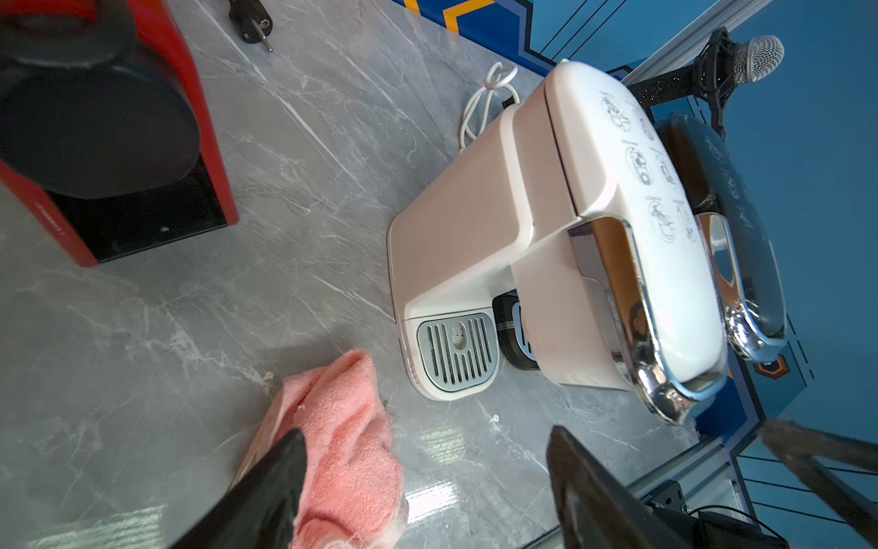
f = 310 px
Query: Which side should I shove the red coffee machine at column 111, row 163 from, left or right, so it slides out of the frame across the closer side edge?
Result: Right.
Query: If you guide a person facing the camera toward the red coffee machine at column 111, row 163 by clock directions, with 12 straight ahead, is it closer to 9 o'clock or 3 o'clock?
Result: 3 o'clock.
